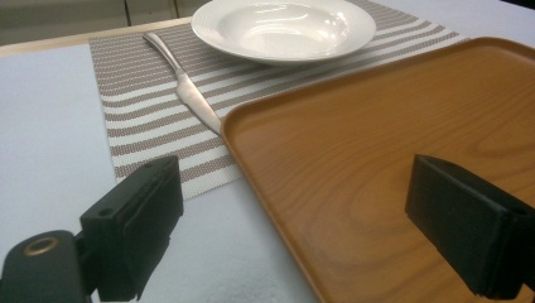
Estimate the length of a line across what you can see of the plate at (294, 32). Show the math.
Physical size: about 19.2 cm
Opposite edges: (194, 32), (374, 32)
Size in pixels = 374 - 194 = 180 px
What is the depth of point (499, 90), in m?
0.27
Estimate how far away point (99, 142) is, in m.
0.21
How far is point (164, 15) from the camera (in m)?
1.28
